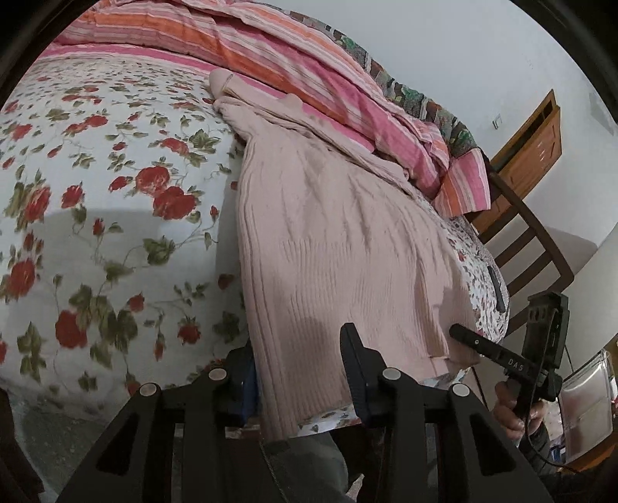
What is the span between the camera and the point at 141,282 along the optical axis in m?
0.089

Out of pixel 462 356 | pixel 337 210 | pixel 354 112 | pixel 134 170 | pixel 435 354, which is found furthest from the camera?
pixel 354 112

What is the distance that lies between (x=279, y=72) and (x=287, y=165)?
0.415m

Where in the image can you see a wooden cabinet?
(537, 147)

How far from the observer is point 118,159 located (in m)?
0.090

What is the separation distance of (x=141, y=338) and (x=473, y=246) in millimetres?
858

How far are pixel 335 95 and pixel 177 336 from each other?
1.927 feet

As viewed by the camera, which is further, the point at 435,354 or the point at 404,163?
the point at 404,163

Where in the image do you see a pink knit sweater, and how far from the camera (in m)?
(340, 248), 0.165 m

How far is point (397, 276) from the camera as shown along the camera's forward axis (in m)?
0.201

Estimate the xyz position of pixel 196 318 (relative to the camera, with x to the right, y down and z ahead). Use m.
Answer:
(-0.051, 0.023, 0.101)

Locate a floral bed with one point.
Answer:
[97,201]

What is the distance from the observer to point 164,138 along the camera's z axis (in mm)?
118

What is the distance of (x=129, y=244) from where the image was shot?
8.8 cm

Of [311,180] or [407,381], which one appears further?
[311,180]

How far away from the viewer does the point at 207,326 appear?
10.4cm

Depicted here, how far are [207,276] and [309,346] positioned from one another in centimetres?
6.4

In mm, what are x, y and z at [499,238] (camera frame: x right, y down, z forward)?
(758, -118, 696)

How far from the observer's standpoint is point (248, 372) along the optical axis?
8.3cm

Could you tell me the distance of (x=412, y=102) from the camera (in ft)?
2.010

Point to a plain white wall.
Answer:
(464, 58)
